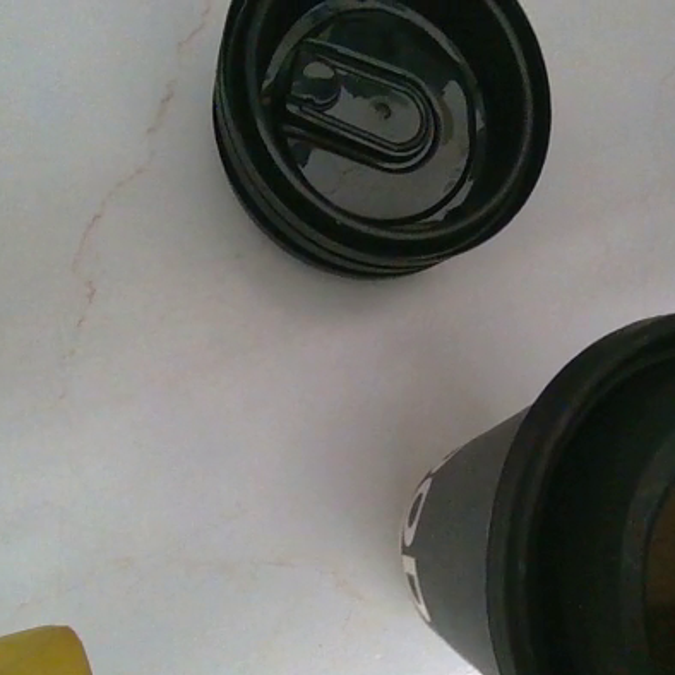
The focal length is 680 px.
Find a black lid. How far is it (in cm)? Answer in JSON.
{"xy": [382, 124], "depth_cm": 19.0}
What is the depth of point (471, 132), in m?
0.201
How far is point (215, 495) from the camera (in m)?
0.202
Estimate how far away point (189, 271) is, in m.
0.202
